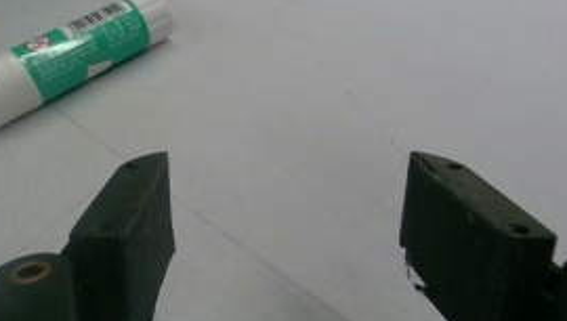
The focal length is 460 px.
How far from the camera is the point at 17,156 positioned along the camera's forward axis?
173mm

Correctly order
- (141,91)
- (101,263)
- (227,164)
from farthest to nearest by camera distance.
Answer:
(141,91), (227,164), (101,263)

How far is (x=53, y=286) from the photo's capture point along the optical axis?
0.062 metres

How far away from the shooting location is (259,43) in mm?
225

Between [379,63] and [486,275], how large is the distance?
157mm

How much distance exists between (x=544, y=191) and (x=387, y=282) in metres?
0.073

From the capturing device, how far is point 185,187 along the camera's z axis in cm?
16.7

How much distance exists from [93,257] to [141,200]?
0.014 meters

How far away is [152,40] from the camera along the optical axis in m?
0.210

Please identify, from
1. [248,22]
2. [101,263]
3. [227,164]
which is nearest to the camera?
[101,263]

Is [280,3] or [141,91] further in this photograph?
[280,3]

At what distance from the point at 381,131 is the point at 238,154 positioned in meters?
0.059

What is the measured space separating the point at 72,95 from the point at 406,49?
6.21 inches

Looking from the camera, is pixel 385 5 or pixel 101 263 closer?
pixel 101 263

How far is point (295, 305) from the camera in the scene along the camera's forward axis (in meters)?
0.141

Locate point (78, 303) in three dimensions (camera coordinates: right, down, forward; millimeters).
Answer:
(-30, 21, 65)

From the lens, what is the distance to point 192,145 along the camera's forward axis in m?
0.181

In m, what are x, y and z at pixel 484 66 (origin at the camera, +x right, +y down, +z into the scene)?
(0.092, -0.044, 0.219)

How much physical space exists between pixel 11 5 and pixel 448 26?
0.777 ft

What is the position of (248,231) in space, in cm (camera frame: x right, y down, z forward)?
(-1.2, 2.5, 15.6)

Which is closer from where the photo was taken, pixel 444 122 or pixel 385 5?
pixel 444 122

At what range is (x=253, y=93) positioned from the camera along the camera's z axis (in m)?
0.201

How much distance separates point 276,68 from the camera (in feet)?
0.699
